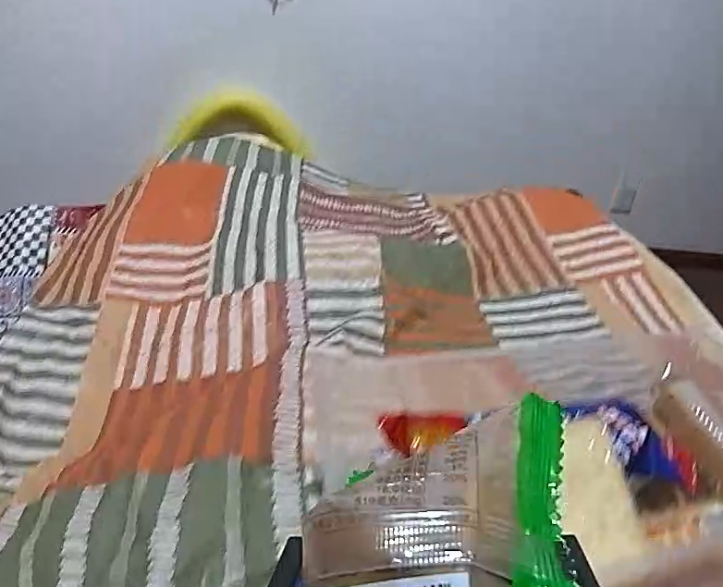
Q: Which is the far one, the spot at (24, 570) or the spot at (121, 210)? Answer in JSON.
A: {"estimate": "spot at (121, 210)"}
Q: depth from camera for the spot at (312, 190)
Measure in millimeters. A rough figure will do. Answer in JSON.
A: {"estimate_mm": 812}
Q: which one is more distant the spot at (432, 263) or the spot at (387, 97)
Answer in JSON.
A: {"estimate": "spot at (387, 97)"}
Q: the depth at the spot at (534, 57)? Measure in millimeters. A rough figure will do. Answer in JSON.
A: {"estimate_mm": 1516}
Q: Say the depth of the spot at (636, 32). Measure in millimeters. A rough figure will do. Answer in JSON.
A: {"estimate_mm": 1493}
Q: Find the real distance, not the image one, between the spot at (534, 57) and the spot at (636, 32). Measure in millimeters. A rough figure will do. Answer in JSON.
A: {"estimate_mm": 359}
